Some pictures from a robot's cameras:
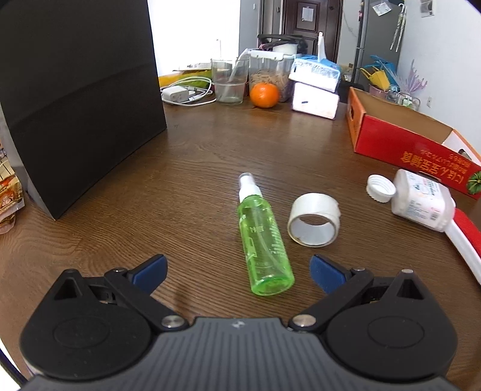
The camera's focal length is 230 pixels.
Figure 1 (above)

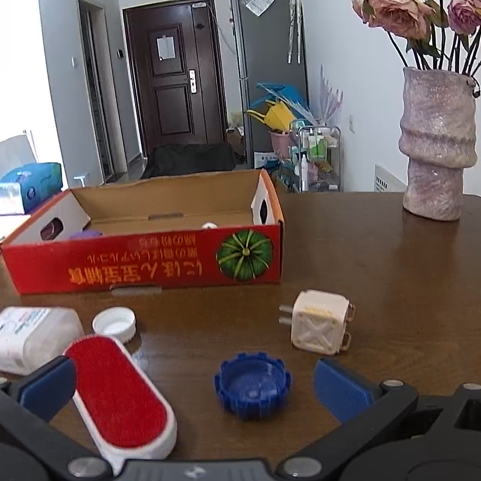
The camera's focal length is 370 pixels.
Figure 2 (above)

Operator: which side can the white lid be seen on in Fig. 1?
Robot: Right.
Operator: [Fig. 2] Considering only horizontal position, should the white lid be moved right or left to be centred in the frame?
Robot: Right.
